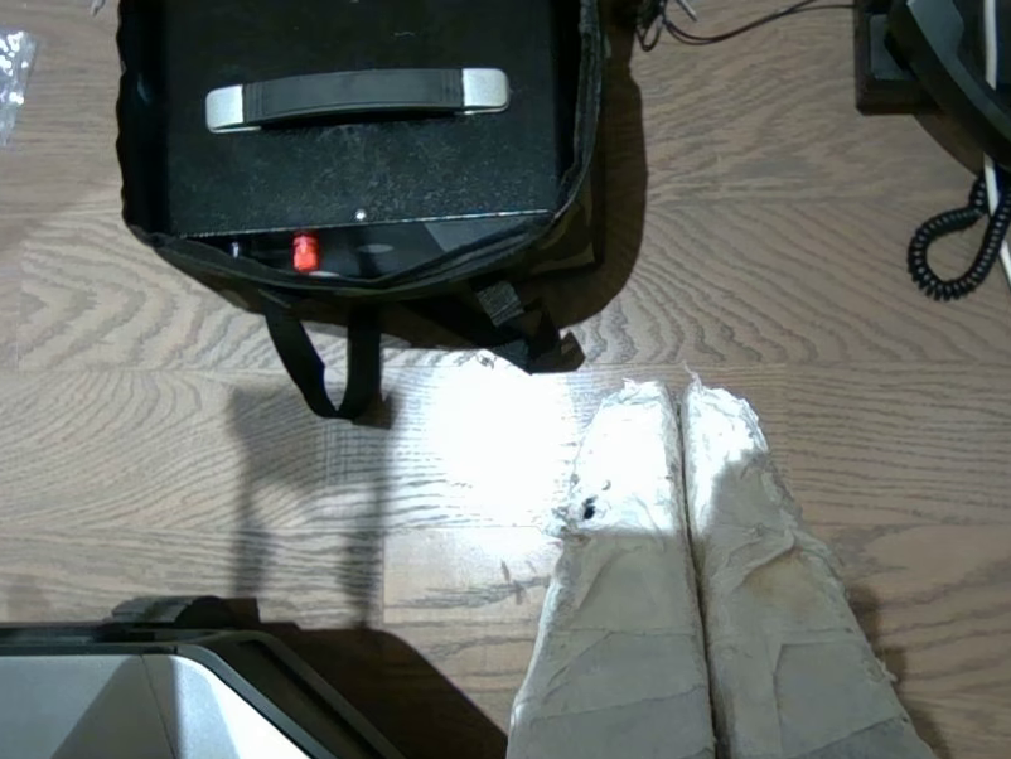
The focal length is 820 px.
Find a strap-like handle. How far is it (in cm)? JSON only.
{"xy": [368, 92], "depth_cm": 52.0}
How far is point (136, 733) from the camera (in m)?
0.399
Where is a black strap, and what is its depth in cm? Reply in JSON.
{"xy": [306, 370], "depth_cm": 58.0}
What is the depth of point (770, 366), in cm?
66.6
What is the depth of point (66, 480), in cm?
67.5
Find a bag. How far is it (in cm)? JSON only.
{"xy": [357, 146], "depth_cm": 53.3}
